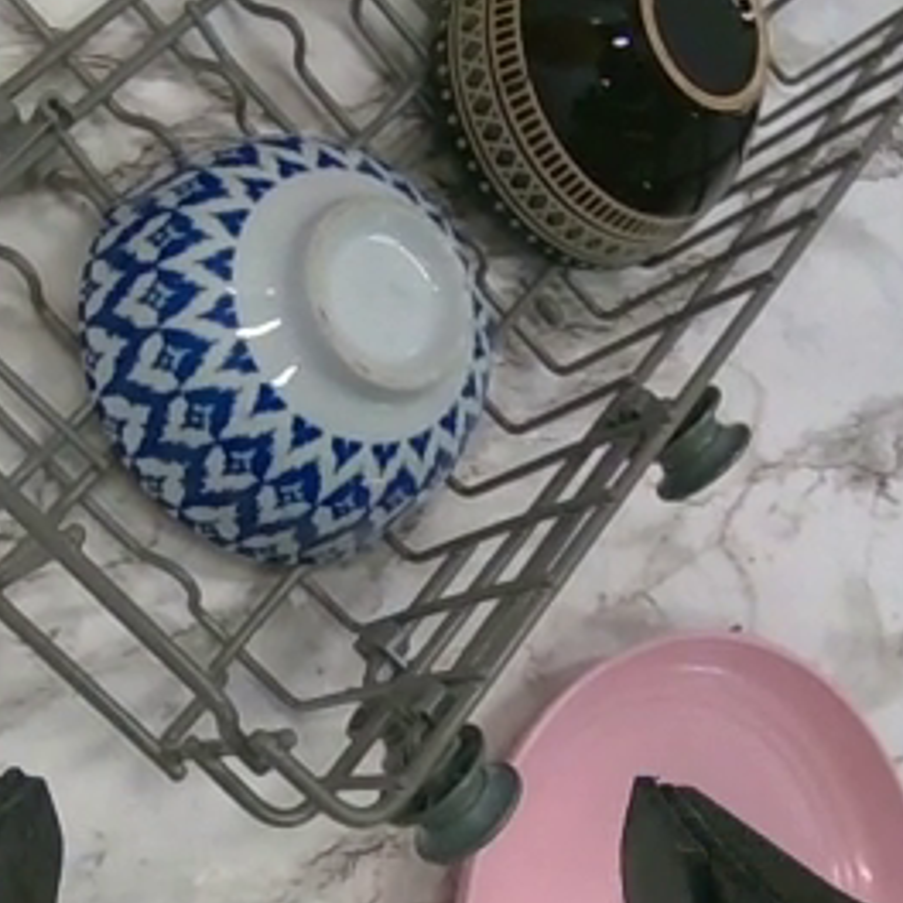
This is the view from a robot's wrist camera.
Image-space vertical direction needed to move the blue-white bowl at (285, 312) onto the pink plate at (723, 716): up or down? -> down
Answer right or left: where is the blue-white bowl at (285, 312) relative to the pink plate at (723, 716) in the photo? -> left
Is the blue-white bowl at (285, 312) too broad to fit between fingers with a 80 millimetres opening? -> Yes.
